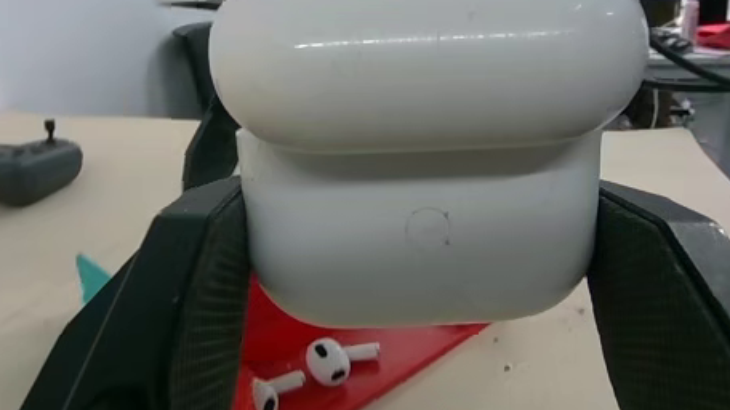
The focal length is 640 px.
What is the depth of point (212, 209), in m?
0.082
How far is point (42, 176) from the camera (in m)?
0.530
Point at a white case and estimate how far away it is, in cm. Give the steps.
Pixel: (426, 156)
Opposite edges: (240, 151), (601, 141)
Size in pixels = √((601 - 240)² + (151 - 141)²) = 361 px
Actual size ≈ 5.0 cm
Distance = focal length × actual size / size in pixels = 640 × 5.0 / 361 = 8.9 cm
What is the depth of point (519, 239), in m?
0.083
